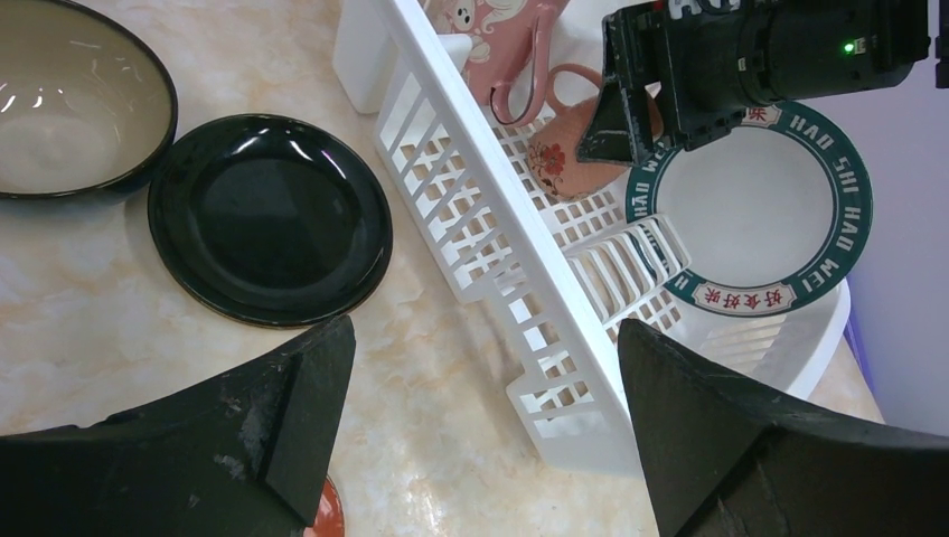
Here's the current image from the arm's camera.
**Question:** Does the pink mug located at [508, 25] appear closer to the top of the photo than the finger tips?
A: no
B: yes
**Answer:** B

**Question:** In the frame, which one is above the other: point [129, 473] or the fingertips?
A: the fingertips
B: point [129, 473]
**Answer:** A

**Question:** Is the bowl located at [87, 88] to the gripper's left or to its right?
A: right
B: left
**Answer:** B

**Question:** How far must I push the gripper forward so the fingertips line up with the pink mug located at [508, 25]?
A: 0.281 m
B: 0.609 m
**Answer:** A

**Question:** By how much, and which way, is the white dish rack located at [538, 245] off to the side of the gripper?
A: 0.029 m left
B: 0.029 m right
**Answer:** B

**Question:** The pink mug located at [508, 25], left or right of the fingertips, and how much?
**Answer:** 0.018 m right

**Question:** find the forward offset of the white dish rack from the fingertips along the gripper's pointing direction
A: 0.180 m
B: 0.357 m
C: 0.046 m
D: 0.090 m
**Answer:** D

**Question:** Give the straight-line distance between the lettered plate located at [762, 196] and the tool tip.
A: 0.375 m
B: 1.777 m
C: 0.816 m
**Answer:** A

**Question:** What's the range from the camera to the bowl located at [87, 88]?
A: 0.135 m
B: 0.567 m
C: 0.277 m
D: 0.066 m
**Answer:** C

